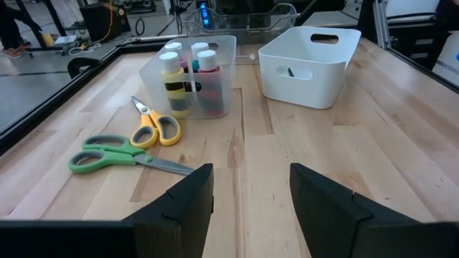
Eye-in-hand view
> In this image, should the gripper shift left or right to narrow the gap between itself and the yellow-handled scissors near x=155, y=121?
left
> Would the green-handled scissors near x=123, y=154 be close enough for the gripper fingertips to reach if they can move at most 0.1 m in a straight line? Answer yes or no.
no
